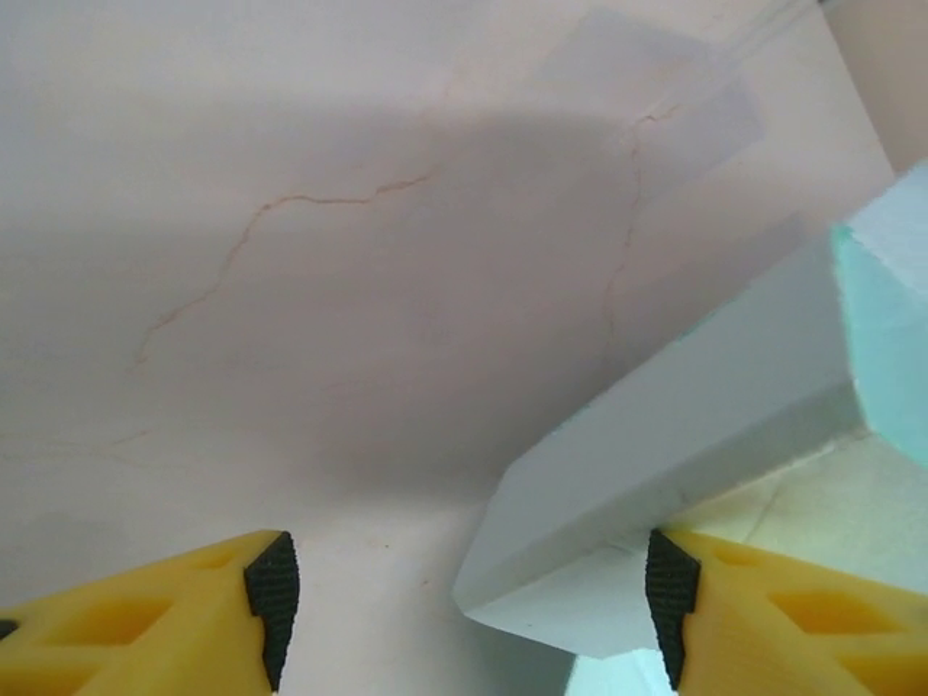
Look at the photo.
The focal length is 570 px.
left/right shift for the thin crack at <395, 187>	left by 2.9 centimetres
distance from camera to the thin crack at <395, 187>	21.5 centimetres
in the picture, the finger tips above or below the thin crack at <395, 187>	below
